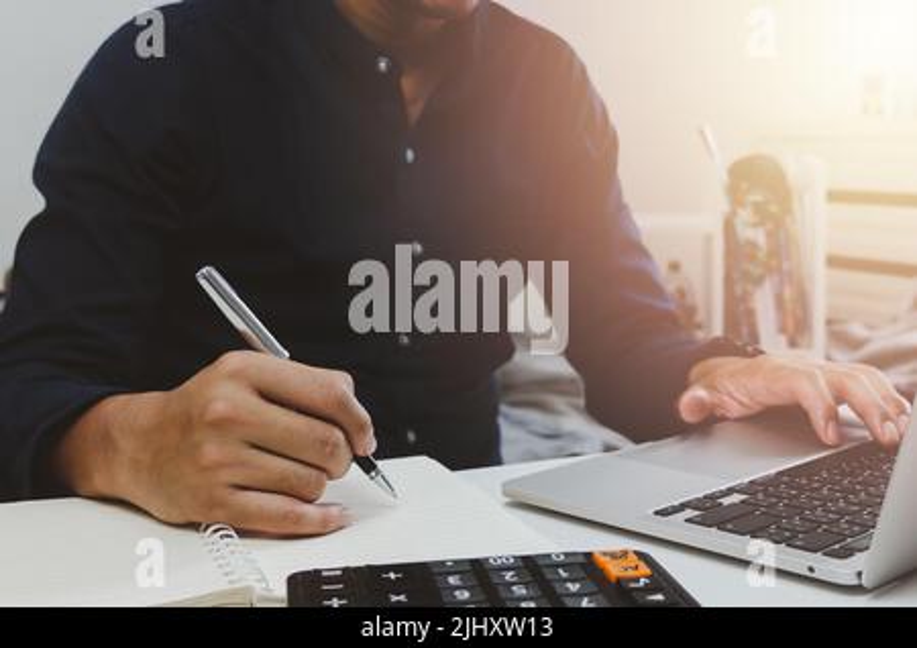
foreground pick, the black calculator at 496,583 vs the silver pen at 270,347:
the black calculator
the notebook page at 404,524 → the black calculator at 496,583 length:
10 cm
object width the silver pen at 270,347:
1 cm
